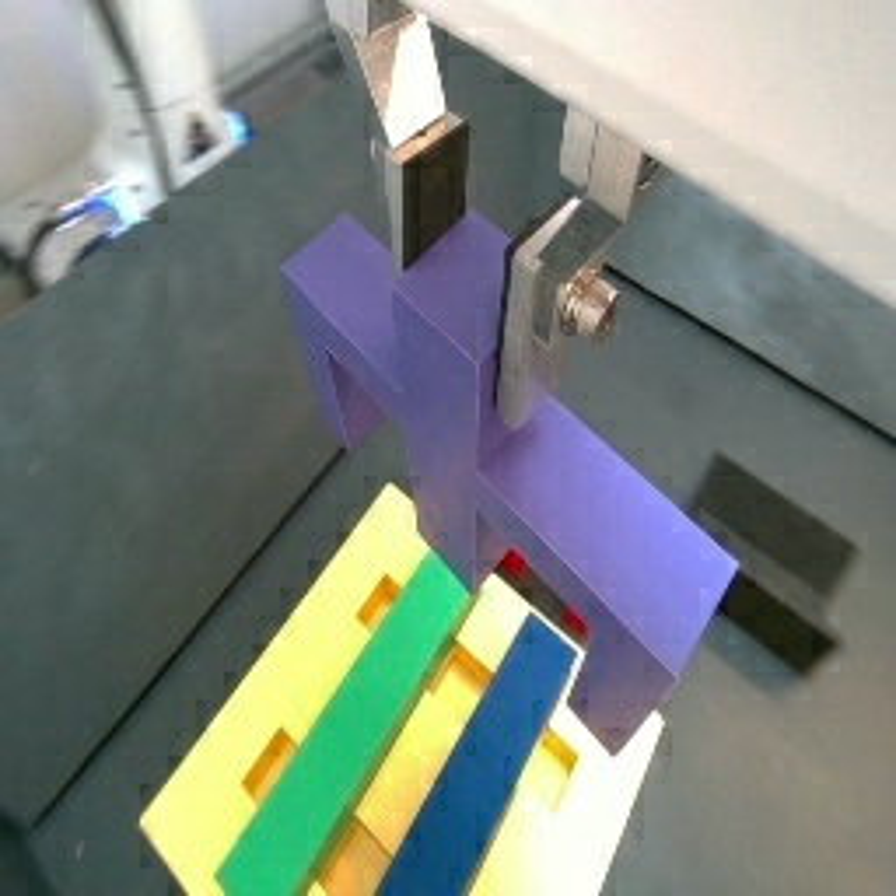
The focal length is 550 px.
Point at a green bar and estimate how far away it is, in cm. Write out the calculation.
Pixel: (285, 848)
Endpoints: (319, 717), (383, 759)
Apparent size = √((383 - 319)² + (759 - 717)²) = 77 px
Real size ≈ 4.2 cm
Distance = focal length × real size / apparent size = 550 × 4.2 / 77 = 30.0 cm
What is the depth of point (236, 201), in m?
0.445
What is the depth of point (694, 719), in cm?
40.0
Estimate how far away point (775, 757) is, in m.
0.388
